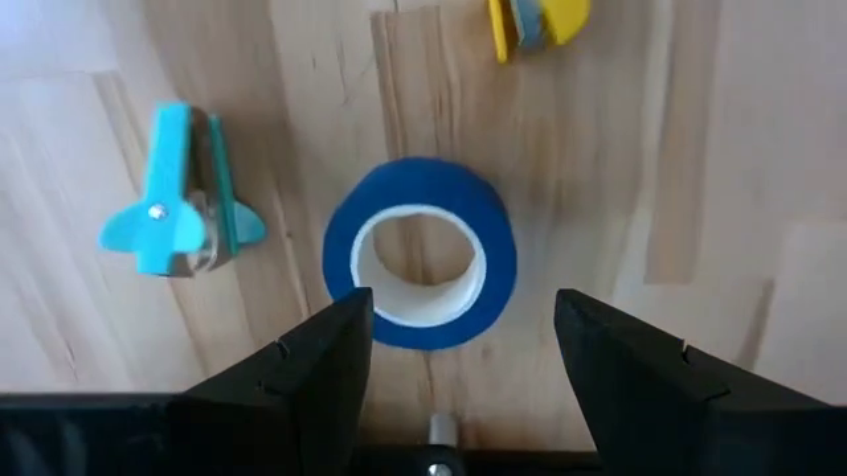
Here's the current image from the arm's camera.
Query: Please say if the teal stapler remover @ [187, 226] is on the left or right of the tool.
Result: It's left for the teal stapler remover.
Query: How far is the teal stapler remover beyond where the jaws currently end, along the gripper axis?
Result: Approx. 2.2cm.
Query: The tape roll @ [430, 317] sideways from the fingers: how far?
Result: For the tape roll: 0.9cm left.
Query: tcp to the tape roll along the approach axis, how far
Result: 2.9cm.
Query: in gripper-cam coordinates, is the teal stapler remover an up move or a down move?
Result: Up, as the camera sees it.
